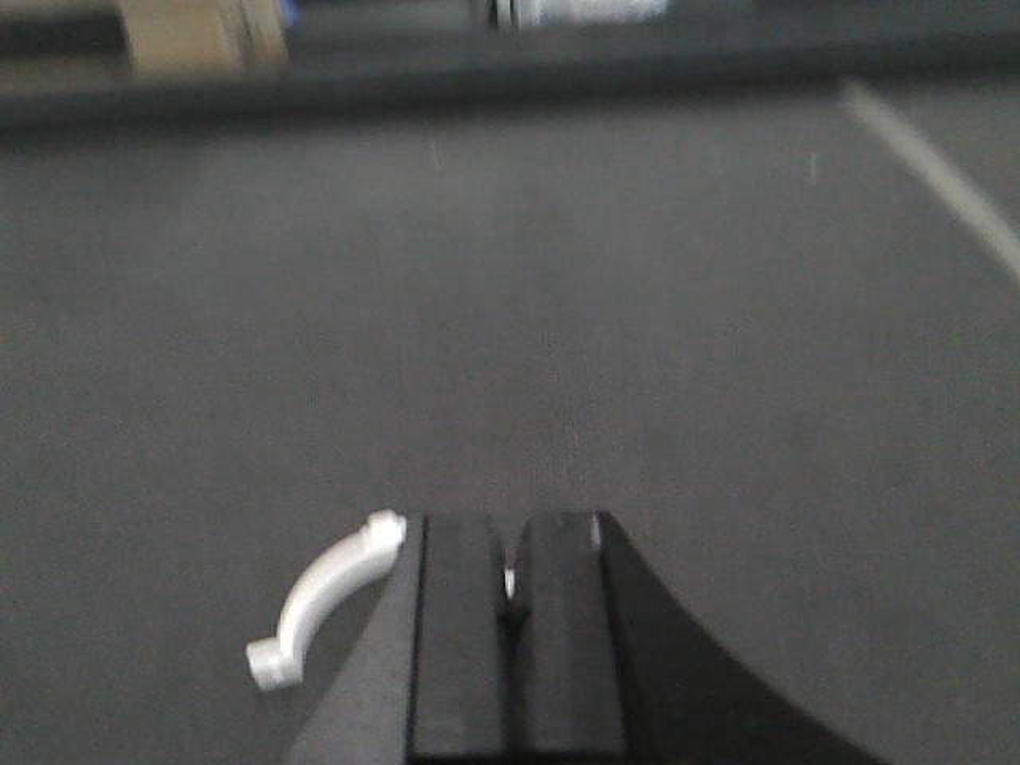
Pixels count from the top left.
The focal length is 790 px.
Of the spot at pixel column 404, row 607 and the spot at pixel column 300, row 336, the spot at pixel column 404, row 607 is higher.
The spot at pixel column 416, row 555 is 289 mm above the table.
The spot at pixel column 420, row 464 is 0 mm above the table.
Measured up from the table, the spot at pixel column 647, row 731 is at 302 mm.
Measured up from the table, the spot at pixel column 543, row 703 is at 295 mm.
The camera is 375 mm above the table.
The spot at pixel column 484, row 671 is 295 mm above the table.
